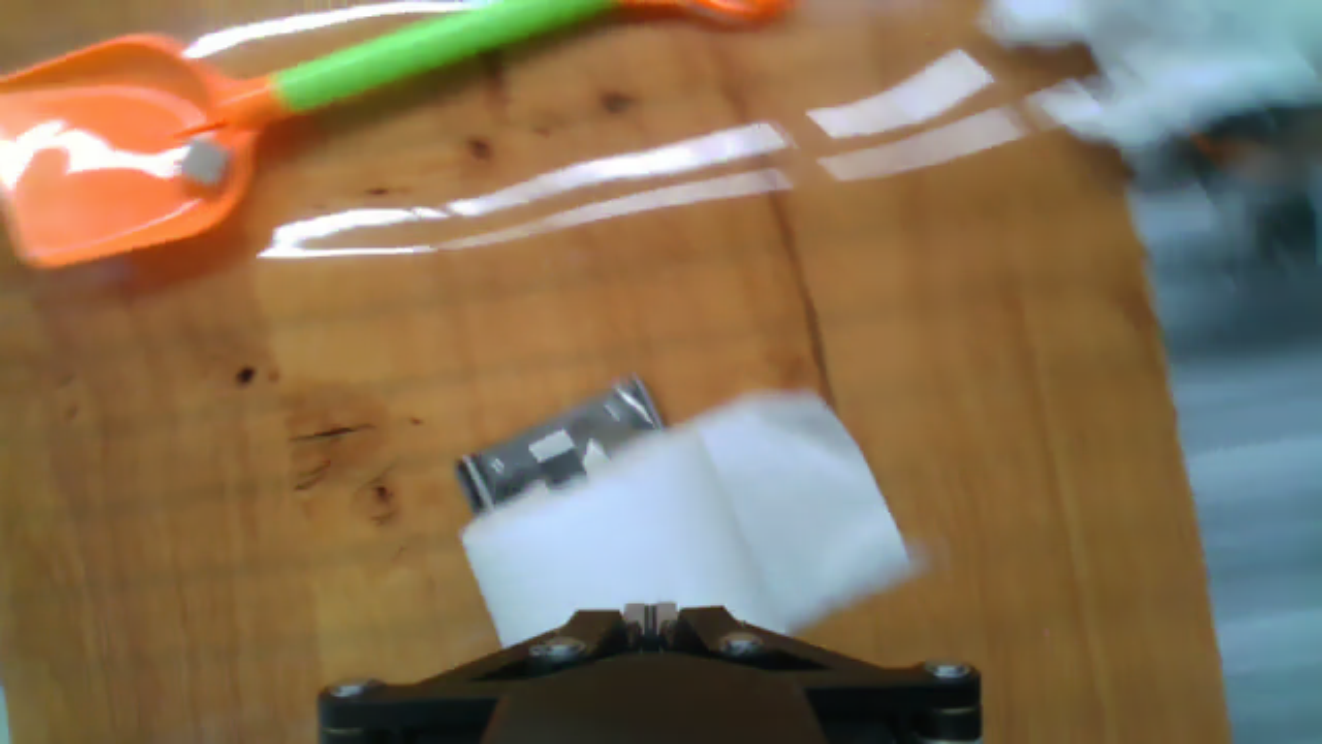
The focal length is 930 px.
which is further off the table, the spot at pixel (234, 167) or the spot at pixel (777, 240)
spot at pixel (234, 167)
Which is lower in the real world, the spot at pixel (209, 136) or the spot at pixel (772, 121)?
spot at pixel (772, 121)
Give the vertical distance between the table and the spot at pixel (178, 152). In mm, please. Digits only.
21
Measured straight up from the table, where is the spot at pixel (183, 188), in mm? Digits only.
20
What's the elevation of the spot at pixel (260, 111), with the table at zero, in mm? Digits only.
29
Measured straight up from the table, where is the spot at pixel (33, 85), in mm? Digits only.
34
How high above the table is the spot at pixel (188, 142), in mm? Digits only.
23
